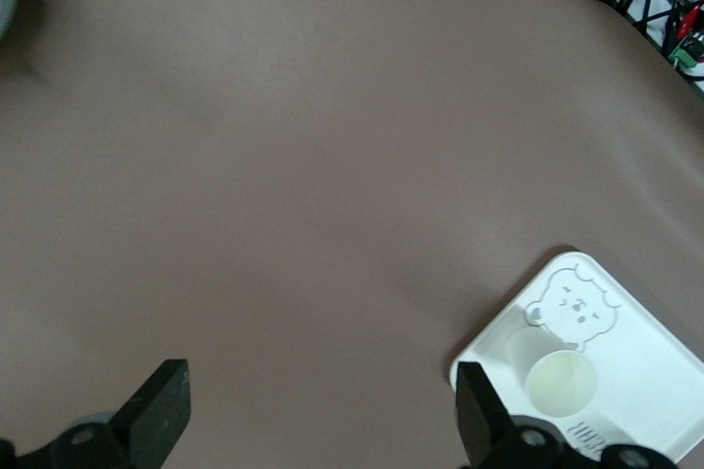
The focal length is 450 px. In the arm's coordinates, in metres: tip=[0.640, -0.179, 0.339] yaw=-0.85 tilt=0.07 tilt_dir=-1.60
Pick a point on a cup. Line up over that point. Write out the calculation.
Cup: at (556, 376)
Where the gripper would land: (325, 228)
Gap right in the picture: about 0.231 m
Gap up in the picture: about -0.147 m
Picture right, in the arm's axes = (cos(yaw), sin(yaw)) = (cos(-0.85), sin(-0.85)) = (0.660, -0.751)
Picture up, in the arm's axes = (-sin(yaw), cos(yaw)) = (0.751, 0.660)
Move = gap right * picture right + gap up * picture up = 0.231 * (0.660, -0.751) + (-0.147) * (0.751, 0.660) = (0.042, -0.271) m
Target = tip + move = (0.640, -0.179) + (0.042, -0.271) = (0.682, -0.450) m
Length of the move = sqrt(0.042^2 + (-0.271)^2) = 0.274 m
Lined up already (within 0.02 m)? 0.274 >= 0.02, so no
